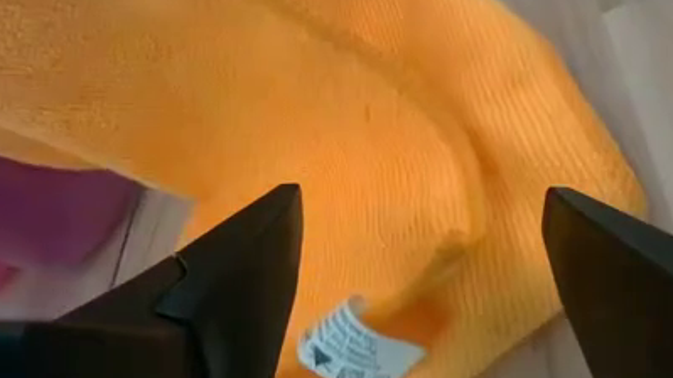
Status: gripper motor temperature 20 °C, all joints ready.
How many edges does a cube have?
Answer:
Twelve
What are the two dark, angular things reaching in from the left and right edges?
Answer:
Gripper fingers
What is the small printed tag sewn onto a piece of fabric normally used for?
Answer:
Giving care or product information
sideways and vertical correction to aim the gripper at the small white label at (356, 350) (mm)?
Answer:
15 to the left, then 34 down
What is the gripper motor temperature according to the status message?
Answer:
The gripper motor temperature is 20 °C.
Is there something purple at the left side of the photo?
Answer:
Yes, there is
